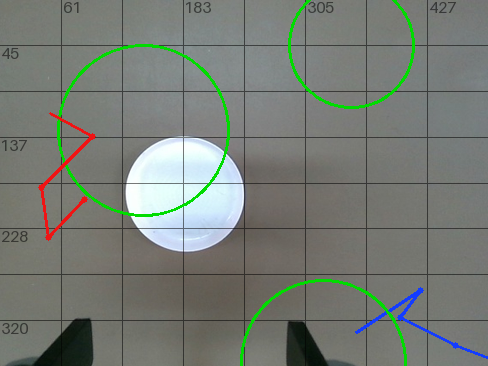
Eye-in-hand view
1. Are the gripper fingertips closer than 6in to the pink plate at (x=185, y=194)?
No
